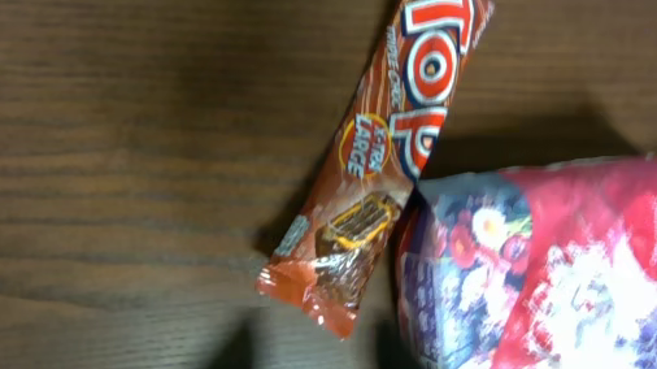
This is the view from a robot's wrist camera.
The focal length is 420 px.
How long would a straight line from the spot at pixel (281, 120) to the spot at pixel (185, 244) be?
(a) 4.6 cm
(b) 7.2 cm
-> (b) 7.2 cm
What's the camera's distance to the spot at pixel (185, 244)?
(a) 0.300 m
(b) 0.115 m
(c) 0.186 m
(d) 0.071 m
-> (c) 0.186 m
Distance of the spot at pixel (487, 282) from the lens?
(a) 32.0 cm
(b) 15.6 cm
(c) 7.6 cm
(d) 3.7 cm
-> (b) 15.6 cm
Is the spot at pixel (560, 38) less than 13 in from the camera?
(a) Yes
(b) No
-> (a) Yes
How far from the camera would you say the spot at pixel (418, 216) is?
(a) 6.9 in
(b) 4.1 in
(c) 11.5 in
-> (a) 6.9 in
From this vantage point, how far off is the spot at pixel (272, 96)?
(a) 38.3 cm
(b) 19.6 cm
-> (b) 19.6 cm
